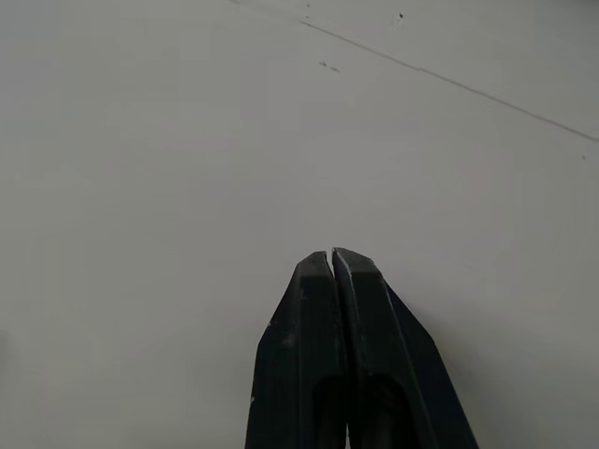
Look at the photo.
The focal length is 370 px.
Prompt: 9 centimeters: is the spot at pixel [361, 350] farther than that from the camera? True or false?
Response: false

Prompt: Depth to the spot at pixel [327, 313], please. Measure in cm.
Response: 6.6 centimeters

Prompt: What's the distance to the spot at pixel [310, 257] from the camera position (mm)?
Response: 85 millimeters

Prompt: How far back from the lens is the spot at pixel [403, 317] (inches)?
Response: 2.7 inches

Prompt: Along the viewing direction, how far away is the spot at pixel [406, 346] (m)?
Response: 0.063 meters

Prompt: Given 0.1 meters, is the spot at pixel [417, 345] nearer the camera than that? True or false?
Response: true

